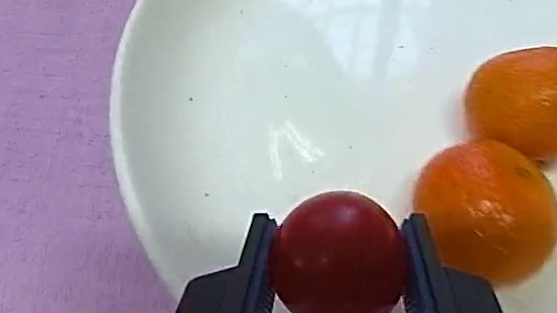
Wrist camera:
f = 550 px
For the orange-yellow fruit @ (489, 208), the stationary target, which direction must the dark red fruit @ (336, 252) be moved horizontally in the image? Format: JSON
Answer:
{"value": "right"}
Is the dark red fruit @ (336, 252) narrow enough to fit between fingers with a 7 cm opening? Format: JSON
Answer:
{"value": true}
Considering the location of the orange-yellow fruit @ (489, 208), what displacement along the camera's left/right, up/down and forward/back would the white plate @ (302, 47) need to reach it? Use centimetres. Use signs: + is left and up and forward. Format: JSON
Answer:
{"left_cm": -5.2, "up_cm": -4.7, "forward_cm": -7.6}
